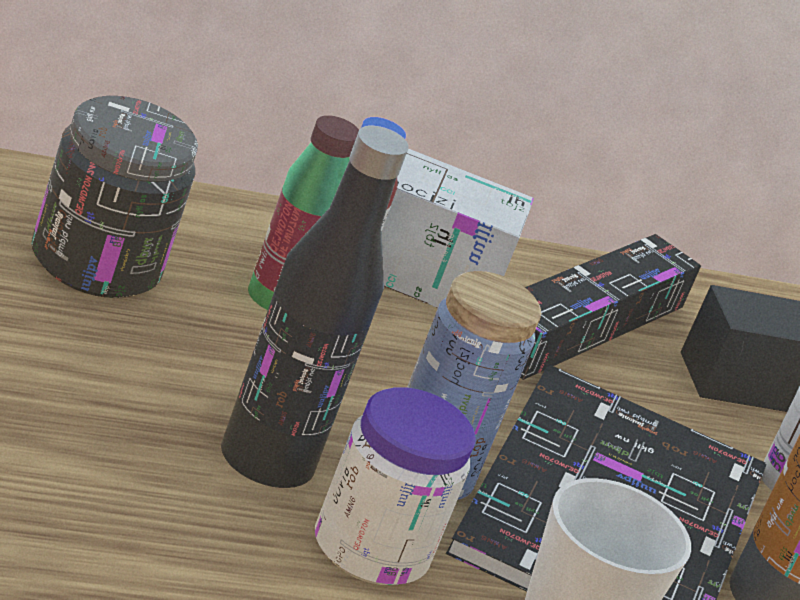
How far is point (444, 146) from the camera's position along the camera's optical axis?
2.27 meters

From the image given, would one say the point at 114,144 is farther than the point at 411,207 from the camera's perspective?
No

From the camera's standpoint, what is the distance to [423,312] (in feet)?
6.05

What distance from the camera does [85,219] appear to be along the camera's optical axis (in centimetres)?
170.0

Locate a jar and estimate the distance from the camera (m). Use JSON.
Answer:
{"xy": [395, 486], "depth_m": 1.531}

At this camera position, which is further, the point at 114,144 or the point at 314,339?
the point at 114,144

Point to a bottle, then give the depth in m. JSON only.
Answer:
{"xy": [316, 324], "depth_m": 1.561}

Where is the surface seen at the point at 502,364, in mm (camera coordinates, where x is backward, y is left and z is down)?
(-1604, -61, 38)

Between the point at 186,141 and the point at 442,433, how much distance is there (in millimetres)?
295

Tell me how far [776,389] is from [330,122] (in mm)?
379

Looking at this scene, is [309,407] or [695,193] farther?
[695,193]

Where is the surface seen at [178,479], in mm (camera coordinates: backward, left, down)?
(-1599, 131, 106)

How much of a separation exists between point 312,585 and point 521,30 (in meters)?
0.78

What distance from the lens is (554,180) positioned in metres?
2.31

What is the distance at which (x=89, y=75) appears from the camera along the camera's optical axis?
2163 millimetres

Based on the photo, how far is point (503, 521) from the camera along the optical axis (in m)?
1.65

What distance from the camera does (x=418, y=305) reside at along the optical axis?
6.072 feet

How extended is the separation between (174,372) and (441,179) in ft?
0.87

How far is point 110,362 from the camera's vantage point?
66.03 inches
